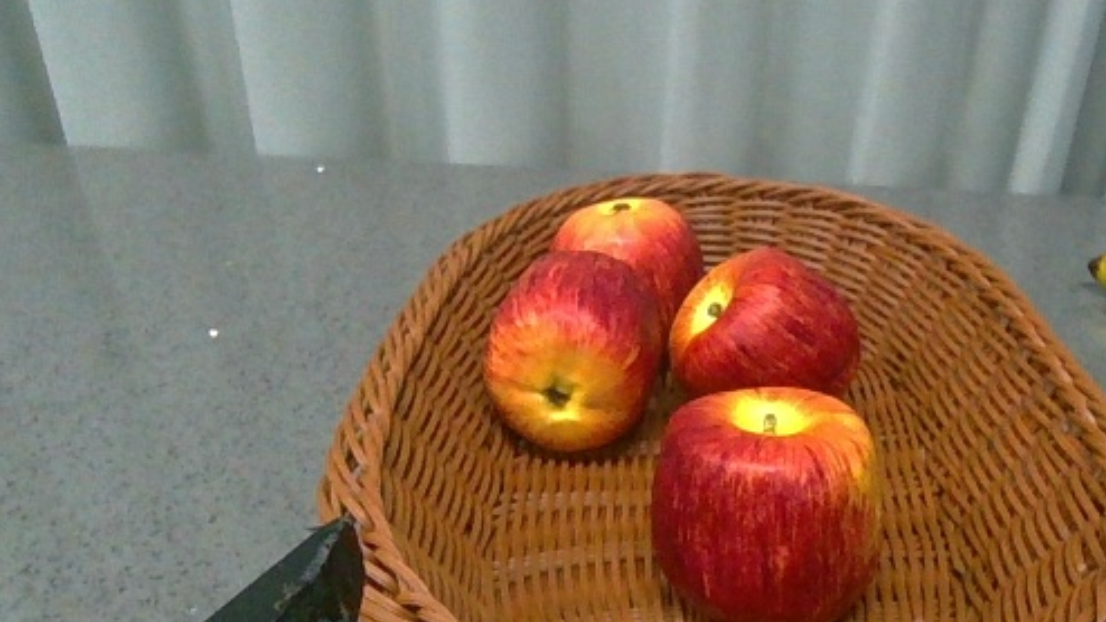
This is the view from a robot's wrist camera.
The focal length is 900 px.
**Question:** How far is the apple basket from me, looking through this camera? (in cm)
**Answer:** around 27.2 cm

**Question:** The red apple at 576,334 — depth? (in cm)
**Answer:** around 30.8 cm

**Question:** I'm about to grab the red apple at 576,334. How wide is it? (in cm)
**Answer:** around 6.1 cm

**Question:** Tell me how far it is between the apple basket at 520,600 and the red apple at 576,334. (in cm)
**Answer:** around 9.0 cm

